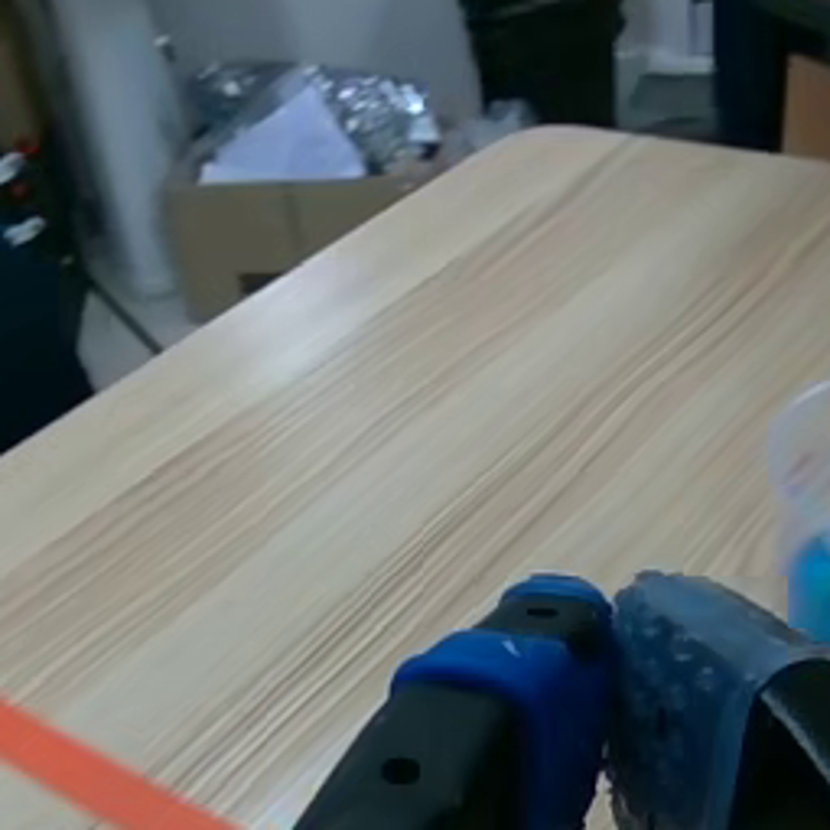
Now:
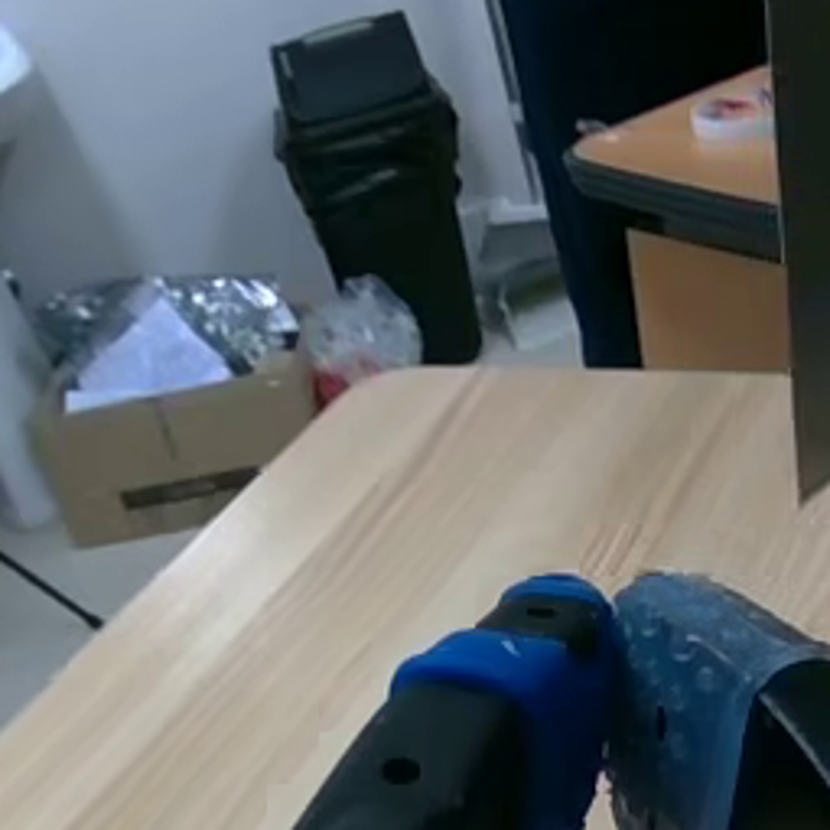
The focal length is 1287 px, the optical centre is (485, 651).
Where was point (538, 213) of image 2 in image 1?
[697, 62]
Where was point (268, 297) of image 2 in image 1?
[415, 104]
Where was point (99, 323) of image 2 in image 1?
[245, 102]
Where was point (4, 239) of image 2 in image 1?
[166, 1]
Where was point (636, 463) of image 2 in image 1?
[764, 228]
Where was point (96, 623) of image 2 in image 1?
hidden
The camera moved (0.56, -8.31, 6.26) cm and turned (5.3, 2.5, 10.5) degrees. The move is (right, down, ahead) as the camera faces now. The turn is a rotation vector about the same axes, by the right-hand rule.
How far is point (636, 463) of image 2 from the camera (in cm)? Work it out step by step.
Match in image 1: (764, 228)
Lens distortion: small
Corrected for the turn = (764, 228) rotated by (-5.3, -2.5, -10.5) degrees = (631, 321)
Disparity in y = 321 − 463 = -142 px
Pixels from centre = 321 − 651 = -330 px
Depth = (focal length × move down − pixels from centre × move ahead) / disparity = (1287 × (-8.31) − (-330) × 6.26) / (-142) = (-10694.97 − (-2065.8)) / (-142) = -8629.17 / (-142) = 60.8 cm
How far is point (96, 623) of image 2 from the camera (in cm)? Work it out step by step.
Match in image 1: hidden, so can't triangulate
Estimated depth ≈ 202.7 cm
